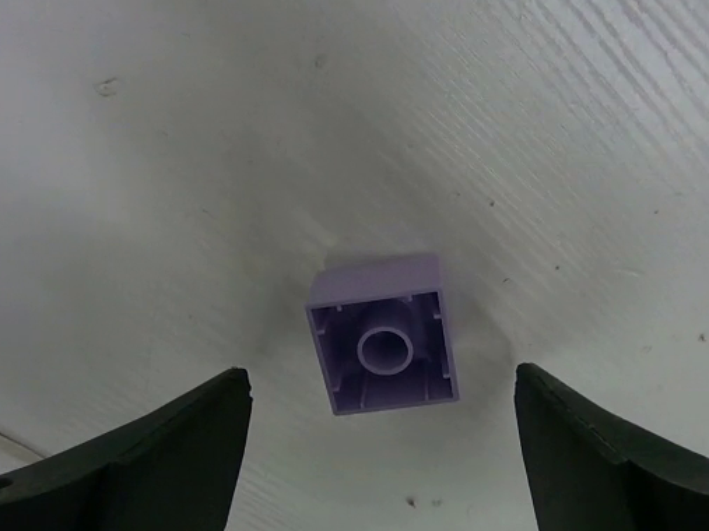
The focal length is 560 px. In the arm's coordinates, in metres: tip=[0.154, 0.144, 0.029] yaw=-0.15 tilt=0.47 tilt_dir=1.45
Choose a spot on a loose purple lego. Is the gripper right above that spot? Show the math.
Loose purple lego: pixel (382, 333)
Spot straight below the gripper: (382, 377)
Error right in the image ~ 0.001 m
Error up in the image ~ 0.016 m
Image right, in the arm's axes = (cos(yaw), sin(yaw)) = (cos(-0.15), sin(-0.15)) = (0.989, -0.149)
Image up, in the arm's axes = (-sin(yaw), cos(yaw)) = (0.149, 0.989)
Move = error right * image right + error up * image up = 0.001 * (0.989, -0.149) + 0.016 * (0.149, 0.989) = (0.003, 0.016) m
Goal = tip + move = (0.154, 0.144) + (0.003, 0.016) = (0.157, 0.160) m
Distance to move = sqrt(0.003**2 + 0.016**2) = 0.016 m
Lined up (within 0.02 m)? 0.016 < 0.02, so yes
